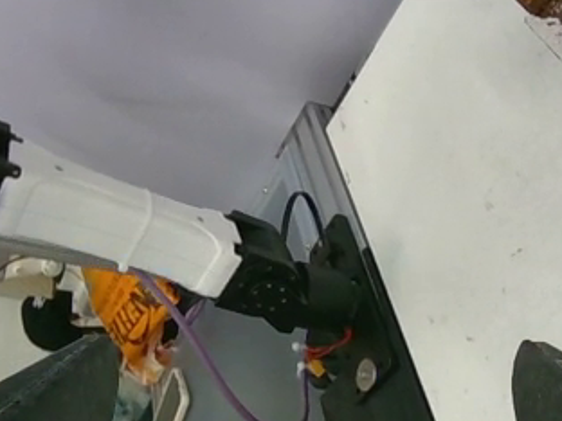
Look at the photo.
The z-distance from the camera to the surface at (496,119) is 56.5 cm.
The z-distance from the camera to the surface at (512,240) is 51.6 cm.
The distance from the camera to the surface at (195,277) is 59.2 cm.
